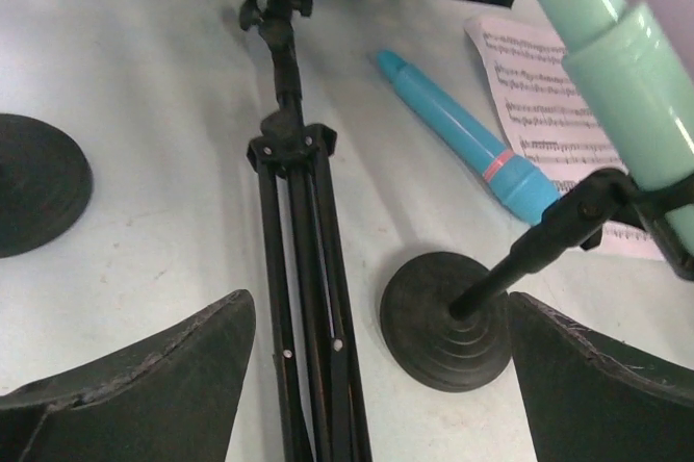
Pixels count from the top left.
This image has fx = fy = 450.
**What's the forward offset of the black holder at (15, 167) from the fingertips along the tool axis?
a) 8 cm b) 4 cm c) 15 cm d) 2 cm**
c

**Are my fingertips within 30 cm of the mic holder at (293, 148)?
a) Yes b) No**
a

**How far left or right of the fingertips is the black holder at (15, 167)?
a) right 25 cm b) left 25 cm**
b

